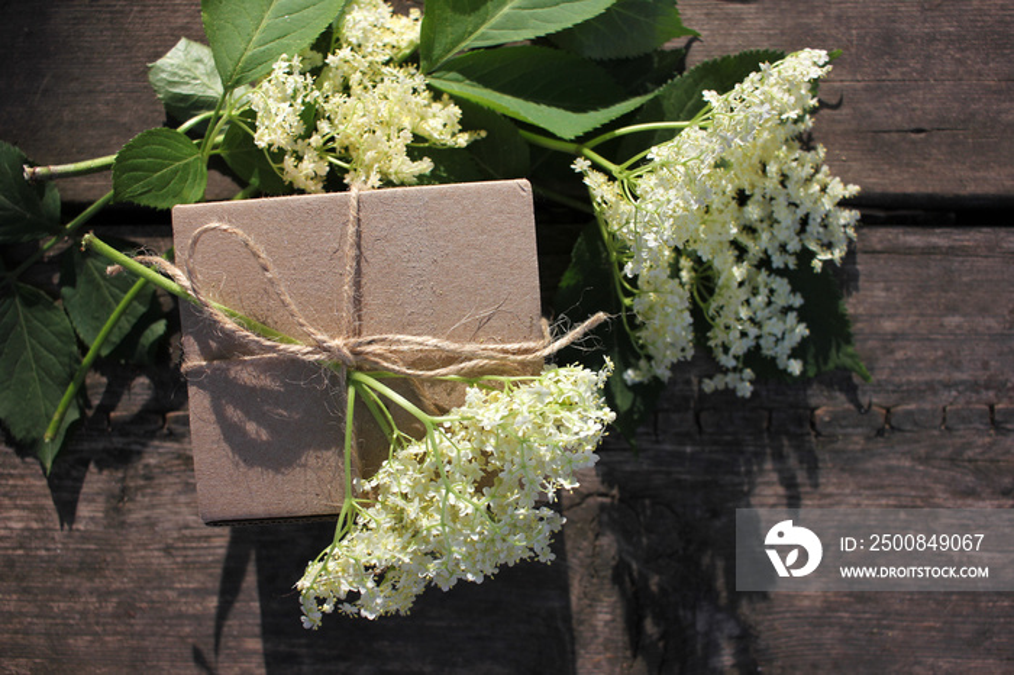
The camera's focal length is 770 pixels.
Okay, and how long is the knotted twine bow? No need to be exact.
6 in

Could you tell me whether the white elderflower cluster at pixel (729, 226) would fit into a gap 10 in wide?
yes

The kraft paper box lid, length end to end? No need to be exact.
5 in

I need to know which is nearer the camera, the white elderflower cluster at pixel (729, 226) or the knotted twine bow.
the knotted twine bow

